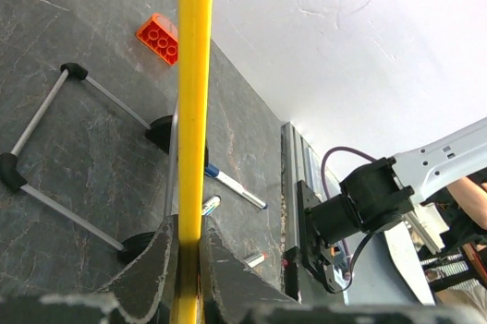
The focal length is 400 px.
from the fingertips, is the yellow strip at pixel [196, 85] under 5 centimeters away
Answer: no
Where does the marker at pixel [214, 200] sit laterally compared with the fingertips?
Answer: About 2.2 centimeters to the right, I think.
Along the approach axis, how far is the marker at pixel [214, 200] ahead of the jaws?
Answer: 16.5 centimeters.
